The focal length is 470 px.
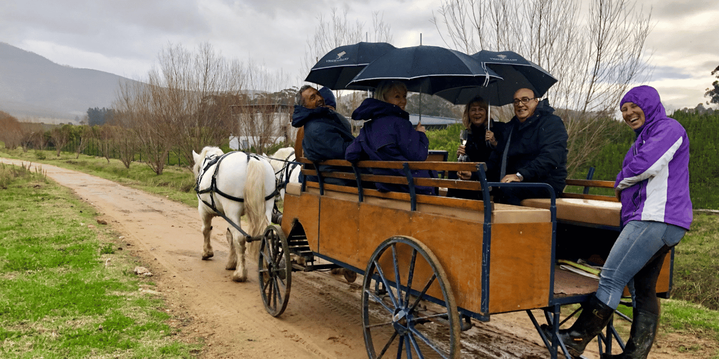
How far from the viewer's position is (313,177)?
4691 mm

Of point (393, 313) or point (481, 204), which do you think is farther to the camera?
point (393, 313)

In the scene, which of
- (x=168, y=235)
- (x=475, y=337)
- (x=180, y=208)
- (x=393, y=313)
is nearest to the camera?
(x=393, y=313)

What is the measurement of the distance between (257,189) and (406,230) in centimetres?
353

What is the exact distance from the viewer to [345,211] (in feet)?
12.9

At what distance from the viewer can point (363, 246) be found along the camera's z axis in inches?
145

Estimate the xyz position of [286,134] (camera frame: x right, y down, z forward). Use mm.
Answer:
(-2941, -1829, 19156)

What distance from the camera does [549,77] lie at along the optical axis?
4.81 m

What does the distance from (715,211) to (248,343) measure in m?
9.54

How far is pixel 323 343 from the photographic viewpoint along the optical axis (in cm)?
423

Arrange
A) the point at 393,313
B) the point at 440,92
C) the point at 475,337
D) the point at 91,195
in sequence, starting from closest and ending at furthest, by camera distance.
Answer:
the point at 393,313, the point at 475,337, the point at 440,92, the point at 91,195

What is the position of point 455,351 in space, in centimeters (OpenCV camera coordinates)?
(54, 98, 268)

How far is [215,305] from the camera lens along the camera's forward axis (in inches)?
207

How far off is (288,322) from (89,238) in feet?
17.4

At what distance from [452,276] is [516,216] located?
0.51 m

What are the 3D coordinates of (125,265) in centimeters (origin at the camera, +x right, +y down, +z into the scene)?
(-326, 121, 660)

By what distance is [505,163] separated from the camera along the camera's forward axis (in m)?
4.27

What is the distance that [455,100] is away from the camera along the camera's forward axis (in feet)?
18.1

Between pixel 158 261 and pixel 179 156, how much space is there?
2060 centimetres

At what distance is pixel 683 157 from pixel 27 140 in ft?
203

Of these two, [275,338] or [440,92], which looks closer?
[275,338]

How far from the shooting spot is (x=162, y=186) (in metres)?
19.8

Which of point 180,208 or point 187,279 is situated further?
point 180,208
